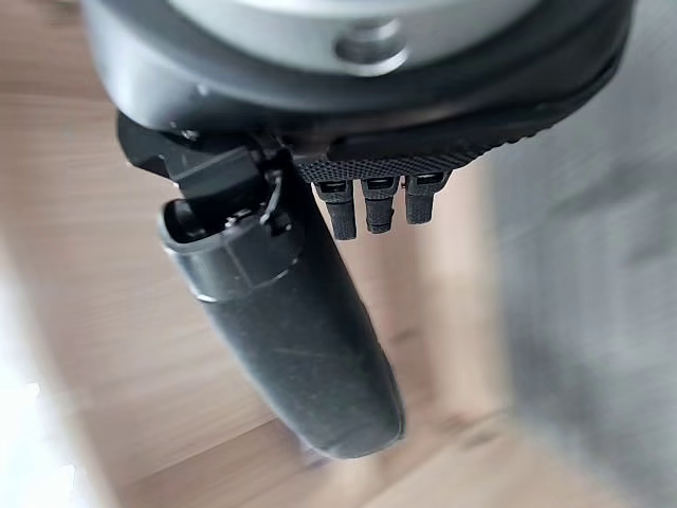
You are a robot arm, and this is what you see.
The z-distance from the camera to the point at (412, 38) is 0.045 m.
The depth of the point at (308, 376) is 0.067 m.
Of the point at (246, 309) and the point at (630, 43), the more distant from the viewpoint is the point at (630, 43).
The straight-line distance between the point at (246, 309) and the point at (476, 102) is 0.054 m.
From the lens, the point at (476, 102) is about 0.053 m away.
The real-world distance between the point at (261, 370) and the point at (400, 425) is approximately 0.040 m.
